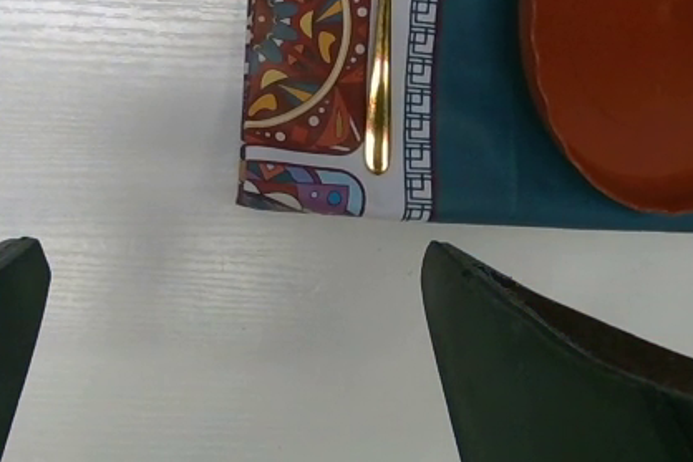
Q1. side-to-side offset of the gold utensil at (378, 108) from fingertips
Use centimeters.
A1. right: 5.8 centimeters

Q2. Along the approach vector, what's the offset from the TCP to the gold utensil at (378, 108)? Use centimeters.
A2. 11.8 centimeters

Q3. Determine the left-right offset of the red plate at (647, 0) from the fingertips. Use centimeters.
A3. right: 18.0 centimeters

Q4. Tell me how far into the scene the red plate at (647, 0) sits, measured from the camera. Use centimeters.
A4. 28.7 centimeters

